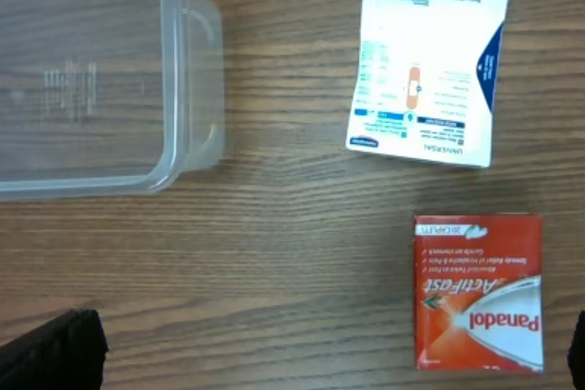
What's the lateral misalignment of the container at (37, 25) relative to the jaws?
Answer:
Left: 20.8 cm.
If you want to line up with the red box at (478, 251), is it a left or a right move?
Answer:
Right.
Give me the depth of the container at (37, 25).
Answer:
Roughly 34.2 cm.
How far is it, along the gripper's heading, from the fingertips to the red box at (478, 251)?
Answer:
Roughly 15.7 cm.
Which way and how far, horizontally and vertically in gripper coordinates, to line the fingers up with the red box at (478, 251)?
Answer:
Right: 8.1 cm, down: 9.1 cm.
